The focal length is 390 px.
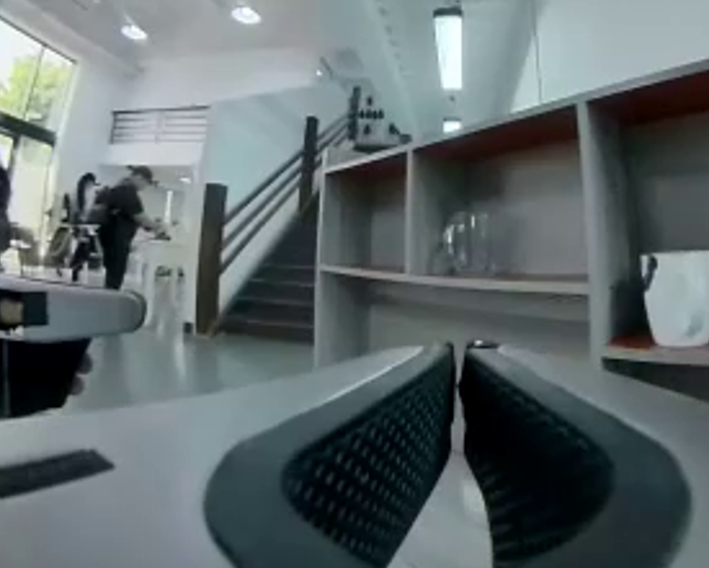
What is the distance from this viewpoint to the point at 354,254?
0.920m

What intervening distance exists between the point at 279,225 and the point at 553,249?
370.3cm

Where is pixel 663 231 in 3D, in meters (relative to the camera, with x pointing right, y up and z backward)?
(0.382, 0.041, -0.392)

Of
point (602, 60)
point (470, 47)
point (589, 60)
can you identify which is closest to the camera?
point (602, 60)

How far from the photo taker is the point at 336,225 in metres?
0.890

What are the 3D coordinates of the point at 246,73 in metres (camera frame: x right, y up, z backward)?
(-1.434, 2.412, -4.332)

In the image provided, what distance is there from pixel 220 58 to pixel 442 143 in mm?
5012

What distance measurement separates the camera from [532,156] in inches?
21.45

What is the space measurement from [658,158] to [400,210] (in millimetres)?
538

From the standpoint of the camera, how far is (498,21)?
91.88 inches

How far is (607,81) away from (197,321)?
11.435ft

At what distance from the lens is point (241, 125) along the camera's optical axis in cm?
363.2

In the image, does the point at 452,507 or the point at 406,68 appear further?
the point at 406,68

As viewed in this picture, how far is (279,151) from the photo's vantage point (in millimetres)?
4008

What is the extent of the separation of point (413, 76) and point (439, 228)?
343.4cm

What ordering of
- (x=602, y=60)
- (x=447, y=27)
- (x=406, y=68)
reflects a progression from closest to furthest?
(x=602, y=60) → (x=447, y=27) → (x=406, y=68)

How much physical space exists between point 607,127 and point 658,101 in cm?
7.0

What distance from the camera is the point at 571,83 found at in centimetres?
124.0

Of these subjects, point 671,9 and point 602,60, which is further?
point 602,60

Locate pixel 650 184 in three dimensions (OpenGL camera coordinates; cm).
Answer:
(37.6, 10.5, -39.5)

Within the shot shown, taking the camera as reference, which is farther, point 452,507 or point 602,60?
point 602,60

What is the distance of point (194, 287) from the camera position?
11.391 feet

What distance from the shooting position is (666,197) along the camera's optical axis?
381 millimetres
